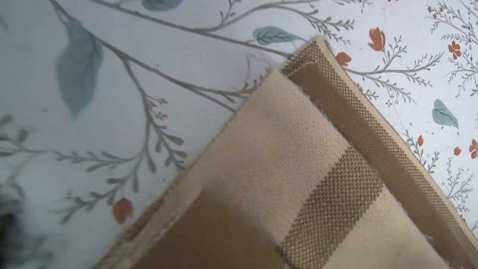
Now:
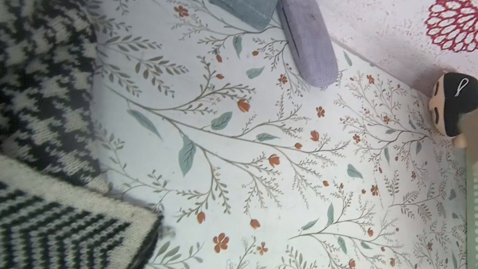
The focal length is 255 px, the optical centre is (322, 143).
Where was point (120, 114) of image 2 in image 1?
out of view
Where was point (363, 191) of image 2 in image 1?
[457, 151]
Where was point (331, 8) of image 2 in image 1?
out of view
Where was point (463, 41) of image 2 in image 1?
out of view
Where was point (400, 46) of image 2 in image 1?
out of view
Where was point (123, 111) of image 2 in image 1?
out of view
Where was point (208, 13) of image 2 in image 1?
out of view
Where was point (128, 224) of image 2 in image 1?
out of view
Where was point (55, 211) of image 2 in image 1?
out of view
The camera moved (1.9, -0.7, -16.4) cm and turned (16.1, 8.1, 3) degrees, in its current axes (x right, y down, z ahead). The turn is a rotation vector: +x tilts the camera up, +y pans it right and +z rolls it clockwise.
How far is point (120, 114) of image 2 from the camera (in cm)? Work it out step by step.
Same point in image 1: out of view, so can't triangulate
Estimated depth ≈ 24.0 cm
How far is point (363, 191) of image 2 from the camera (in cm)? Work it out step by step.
Same point in image 1: (457, 151)
Lens distortion: small
With the camera's turn undone = (457, 151) rotated by (-16.1, -8.1, -3) degrees = (421, 216)
Disparity in x = 421 − 363 = 58 px
Pixels from centre = 421 − 322 = 99 px
Depth = (focal length × move right − pixels from centre × move ahead) ÷ disparity = (255 × 1.9 − 99 × (-16.4)) ÷ 58 = (484.5 − (-1623.6)) ÷ 58 = 2108.1 ÷ 58 = 36.3 cm
